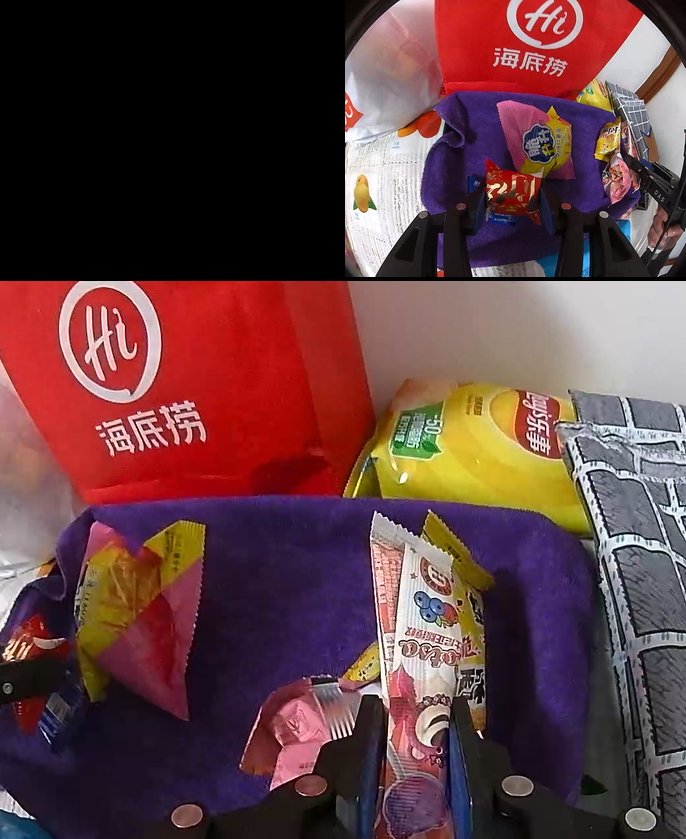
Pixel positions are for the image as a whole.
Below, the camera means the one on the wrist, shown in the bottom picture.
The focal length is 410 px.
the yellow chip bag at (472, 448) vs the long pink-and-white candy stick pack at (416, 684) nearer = long pink-and-white candy stick pack
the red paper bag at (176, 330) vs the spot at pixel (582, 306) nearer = red paper bag at (176, 330)
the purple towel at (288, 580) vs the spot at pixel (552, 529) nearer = spot at pixel (552, 529)
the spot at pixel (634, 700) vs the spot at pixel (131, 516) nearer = spot at pixel (634, 700)
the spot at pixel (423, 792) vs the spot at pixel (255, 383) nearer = spot at pixel (423, 792)
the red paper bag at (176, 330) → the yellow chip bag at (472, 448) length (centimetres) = 16.9
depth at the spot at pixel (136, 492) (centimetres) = 26.3
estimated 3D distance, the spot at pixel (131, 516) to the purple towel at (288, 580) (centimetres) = 13.9
